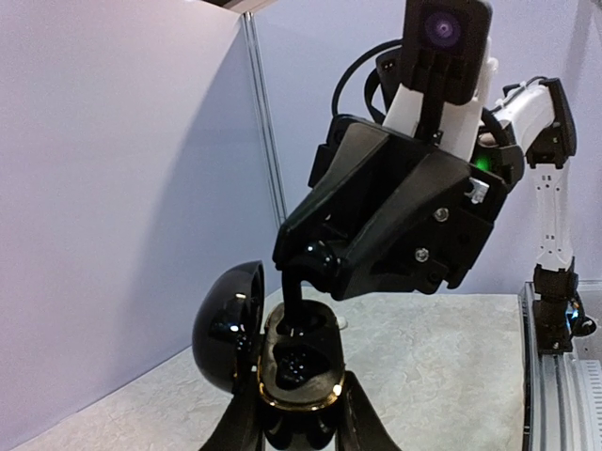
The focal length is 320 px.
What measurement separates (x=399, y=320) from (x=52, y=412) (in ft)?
2.528

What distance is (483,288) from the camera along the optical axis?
2.444ft

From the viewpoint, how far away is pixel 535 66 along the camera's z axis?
1.785 ft

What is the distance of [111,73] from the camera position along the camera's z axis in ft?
1.884

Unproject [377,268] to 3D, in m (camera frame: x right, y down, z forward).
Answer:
(0.030, 0.018, 0.117)

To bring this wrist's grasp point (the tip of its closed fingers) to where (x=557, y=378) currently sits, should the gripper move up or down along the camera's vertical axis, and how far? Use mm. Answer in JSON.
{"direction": "down", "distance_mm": 198}

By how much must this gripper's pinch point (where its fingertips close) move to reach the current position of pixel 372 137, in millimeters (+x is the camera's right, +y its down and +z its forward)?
(33, -90, 45)

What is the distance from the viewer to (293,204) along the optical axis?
1.033m

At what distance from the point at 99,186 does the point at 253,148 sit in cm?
50.7

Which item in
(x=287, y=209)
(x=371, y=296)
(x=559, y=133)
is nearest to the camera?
(x=559, y=133)

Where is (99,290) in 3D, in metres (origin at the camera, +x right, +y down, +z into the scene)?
(-0.404, 0.142, 0.554)

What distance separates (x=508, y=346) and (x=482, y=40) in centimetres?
57.7

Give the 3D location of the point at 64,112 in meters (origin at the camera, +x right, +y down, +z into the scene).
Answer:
(-0.466, -0.216, 0.496)

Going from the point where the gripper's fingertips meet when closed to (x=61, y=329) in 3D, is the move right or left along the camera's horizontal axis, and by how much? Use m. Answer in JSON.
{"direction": "left", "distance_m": 0.456}

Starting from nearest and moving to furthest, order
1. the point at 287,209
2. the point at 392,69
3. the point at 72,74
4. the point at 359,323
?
the point at 392,69
the point at 72,74
the point at 359,323
the point at 287,209

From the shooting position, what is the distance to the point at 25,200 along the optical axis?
0.439 m

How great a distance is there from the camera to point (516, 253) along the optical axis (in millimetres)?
678

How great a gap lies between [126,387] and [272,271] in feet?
1.901

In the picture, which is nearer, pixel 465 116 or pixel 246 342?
pixel 246 342

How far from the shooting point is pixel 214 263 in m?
0.823

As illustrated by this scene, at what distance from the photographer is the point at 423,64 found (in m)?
0.120

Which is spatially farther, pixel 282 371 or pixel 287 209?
pixel 287 209

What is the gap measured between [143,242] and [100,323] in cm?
20.3

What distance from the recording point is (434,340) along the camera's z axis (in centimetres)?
56.7

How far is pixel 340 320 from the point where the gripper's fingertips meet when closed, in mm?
669

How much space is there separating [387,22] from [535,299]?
788 mm

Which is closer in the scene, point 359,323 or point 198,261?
point 359,323
